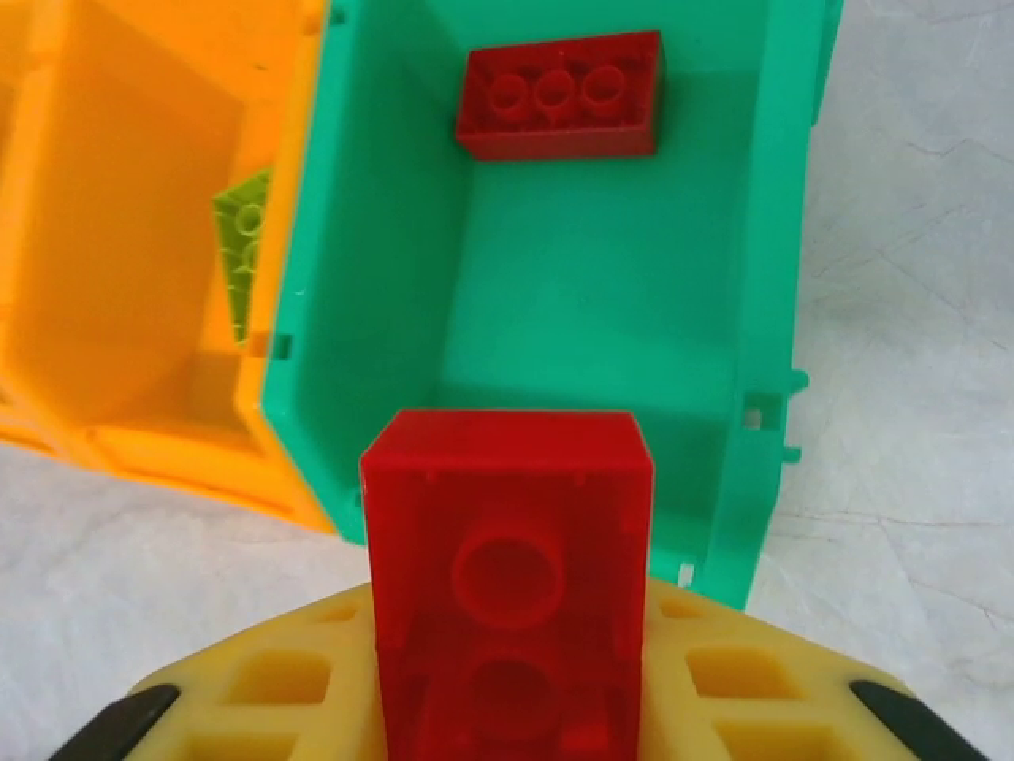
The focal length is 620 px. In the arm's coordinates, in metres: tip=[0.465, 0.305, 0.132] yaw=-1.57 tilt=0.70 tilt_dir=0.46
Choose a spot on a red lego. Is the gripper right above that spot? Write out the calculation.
Red lego: at (509, 516)
Spot straight below the gripper: (509, 617)
Error right in the picture ≈ 0.012 m
Error up in the picture ≈ 0.016 m
Picture right, in the arm's axes = (cos(yaw), sin(yaw)) = (cos(-1.57), sin(-1.57)) = (0.001, -1.000)
Picture up, in the arm's axes = (-sin(yaw), cos(yaw)) = (1.000, 0.001)
Move = error right · picture right + error up · picture up = 0.012 · (0.001, -1.000) + 0.016 · (1.000, 0.001) = (0.016, -0.012) m
New position = tip + move = (0.465, 0.305) + (0.016, -0.012) = (0.481, 0.293) m
Length of the move = √(0.016² + (-0.012)²) = 0.02000 m
Lined up (within 0.02 m)? 0.02000 ≥ 0.02, so no
